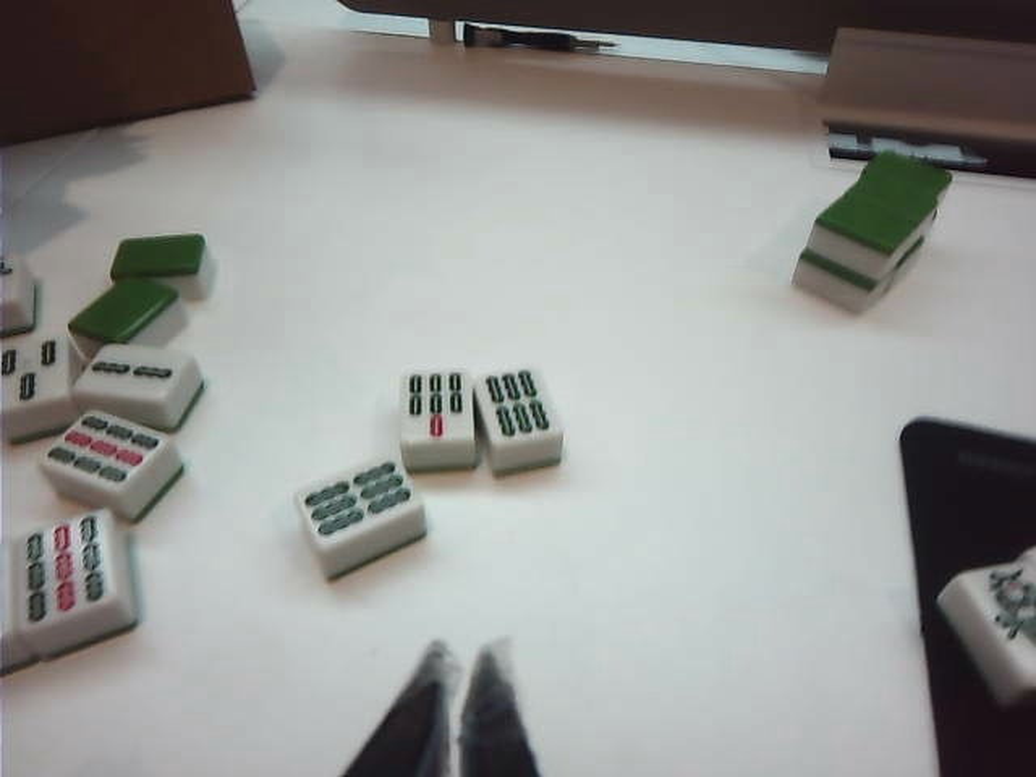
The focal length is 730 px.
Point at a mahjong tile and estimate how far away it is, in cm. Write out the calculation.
Pixel: (365, 510)
Edges: (308, 537), (414, 489)
Span in pixels = √((414 - 308)² + (537 - 489)²) = 116 px
Physical span ≈ 4.4 cm
Distance = focal length × physical span / span in pixels = 730 × 4.4 / 116 = 27.7 cm
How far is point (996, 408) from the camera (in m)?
0.369
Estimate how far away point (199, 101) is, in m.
0.583
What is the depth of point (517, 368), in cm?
35.3
